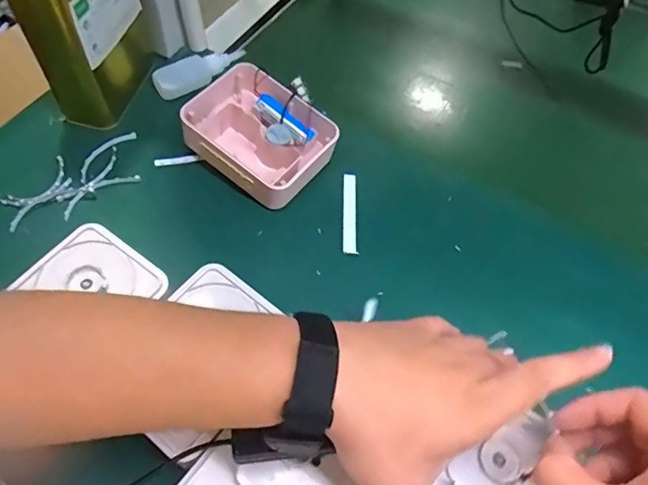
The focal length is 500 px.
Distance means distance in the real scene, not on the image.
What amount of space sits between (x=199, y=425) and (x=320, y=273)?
20.0 cm

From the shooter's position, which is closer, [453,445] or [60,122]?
[453,445]

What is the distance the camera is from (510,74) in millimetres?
845

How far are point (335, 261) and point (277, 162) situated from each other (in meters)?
0.117

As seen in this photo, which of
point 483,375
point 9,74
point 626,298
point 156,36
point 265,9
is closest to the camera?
point 483,375

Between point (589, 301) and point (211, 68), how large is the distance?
448 millimetres

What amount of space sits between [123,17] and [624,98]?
0.755 m

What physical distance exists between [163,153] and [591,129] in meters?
0.710

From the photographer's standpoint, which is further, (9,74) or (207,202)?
(9,74)

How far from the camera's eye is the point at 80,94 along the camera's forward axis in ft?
1.563

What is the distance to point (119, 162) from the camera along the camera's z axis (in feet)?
1.601

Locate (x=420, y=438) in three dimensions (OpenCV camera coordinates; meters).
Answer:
(0.053, 0.109, 0.283)

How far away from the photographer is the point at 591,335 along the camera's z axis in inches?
18.37

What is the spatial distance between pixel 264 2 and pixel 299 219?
0.456m

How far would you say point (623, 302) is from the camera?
0.471 metres

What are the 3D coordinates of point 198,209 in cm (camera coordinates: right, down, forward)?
(-12.4, -3.2, 48.6)

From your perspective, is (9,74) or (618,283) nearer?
(618,283)

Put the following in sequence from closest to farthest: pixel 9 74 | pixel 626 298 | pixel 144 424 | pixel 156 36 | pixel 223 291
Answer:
pixel 144 424, pixel 223 291, pixel 626 298, pixel 156 36, pixel 9 74

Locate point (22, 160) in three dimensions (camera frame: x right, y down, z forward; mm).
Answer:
(-277, -75, 447)

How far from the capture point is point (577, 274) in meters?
0.484

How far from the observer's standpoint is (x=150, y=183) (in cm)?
48.6

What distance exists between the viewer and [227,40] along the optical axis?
0.730 m

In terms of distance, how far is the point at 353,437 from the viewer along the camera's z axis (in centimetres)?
27.9
